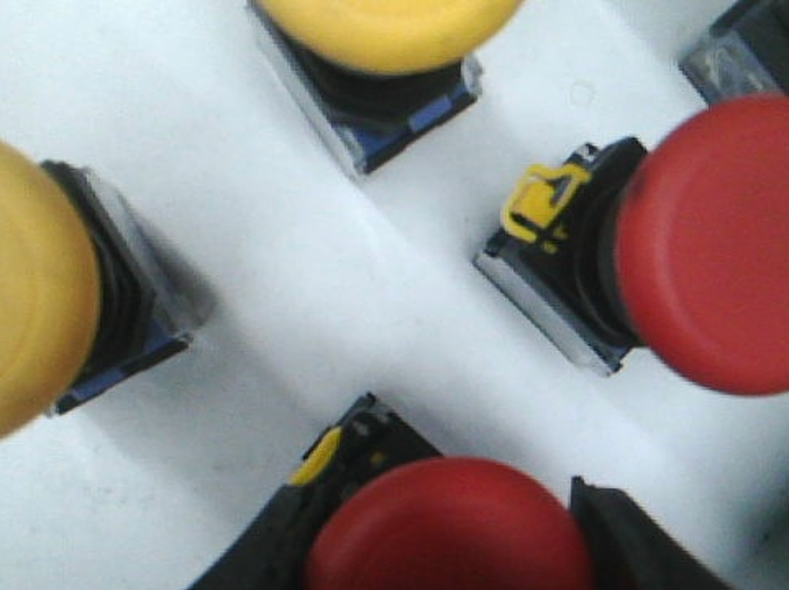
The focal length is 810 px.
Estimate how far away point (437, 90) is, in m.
0.137
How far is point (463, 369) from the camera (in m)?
0.174
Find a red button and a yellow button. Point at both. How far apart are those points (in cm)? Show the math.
Red button: at (758, 249), depth ≈ 10.1 cm
Yellow button: at (7, 258), depth ≈ 8.9 cm
Difference in the image plane ≈ 8.7 cm
Depth difference = 10.1 - 8.9 = 1.2 cm
Distance = √(difference in the image plane² + depth difference²) = √(8.7² + 1.2²) = 8.8 cm
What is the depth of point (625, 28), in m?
0.175
